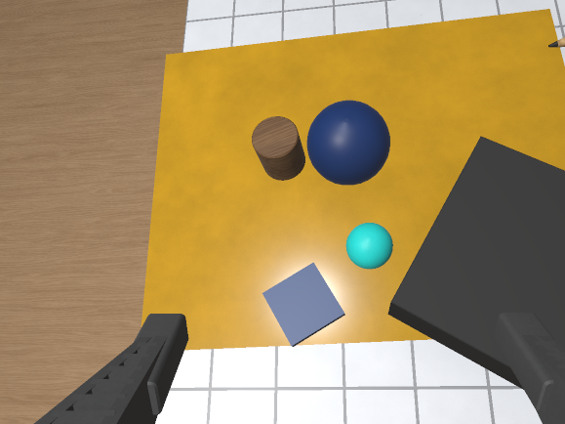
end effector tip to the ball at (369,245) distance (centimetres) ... 24
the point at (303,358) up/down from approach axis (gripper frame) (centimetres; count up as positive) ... -18
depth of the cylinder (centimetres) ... 39
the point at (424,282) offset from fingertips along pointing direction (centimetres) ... 18
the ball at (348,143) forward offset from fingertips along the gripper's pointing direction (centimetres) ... 25
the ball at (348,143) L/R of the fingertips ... right
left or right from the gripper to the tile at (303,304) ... left
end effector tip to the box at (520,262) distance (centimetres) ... 24
